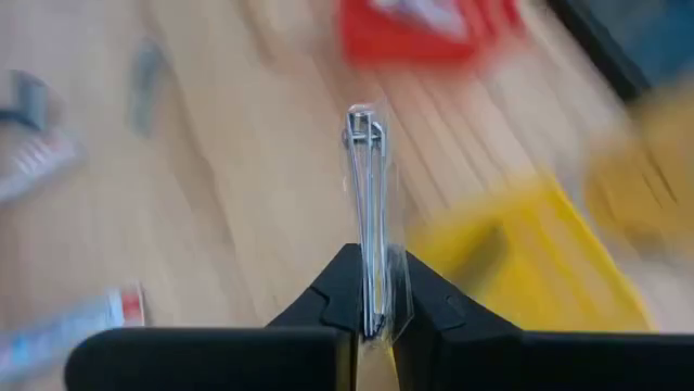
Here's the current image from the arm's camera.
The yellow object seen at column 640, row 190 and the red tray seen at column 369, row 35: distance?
Roughly 21.7 cm
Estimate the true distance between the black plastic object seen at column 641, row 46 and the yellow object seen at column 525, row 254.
Roughly 28.0 cm
